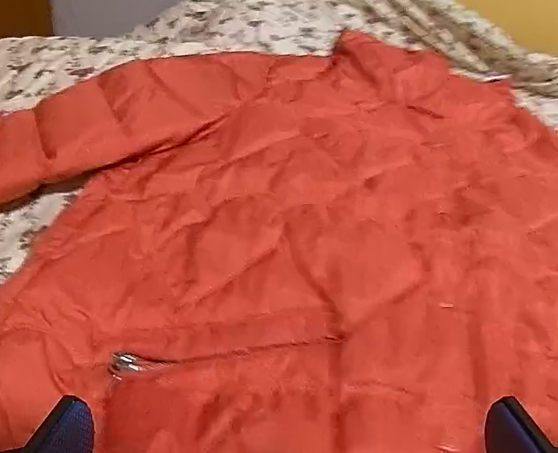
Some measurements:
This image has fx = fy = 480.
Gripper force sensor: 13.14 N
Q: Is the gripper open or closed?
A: The gripper is open.
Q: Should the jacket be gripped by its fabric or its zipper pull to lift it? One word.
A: Fabric
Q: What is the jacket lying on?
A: a floral-patterned cloth
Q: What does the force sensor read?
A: The force sensor reads 13.14 N.
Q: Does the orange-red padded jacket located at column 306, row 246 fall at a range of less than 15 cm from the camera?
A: no
